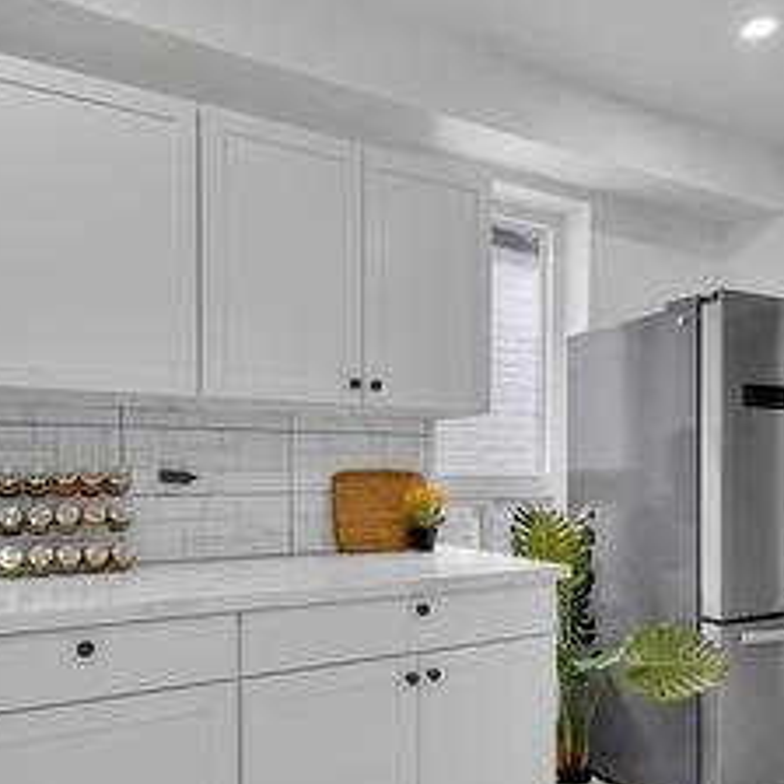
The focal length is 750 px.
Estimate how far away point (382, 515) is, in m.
2.559
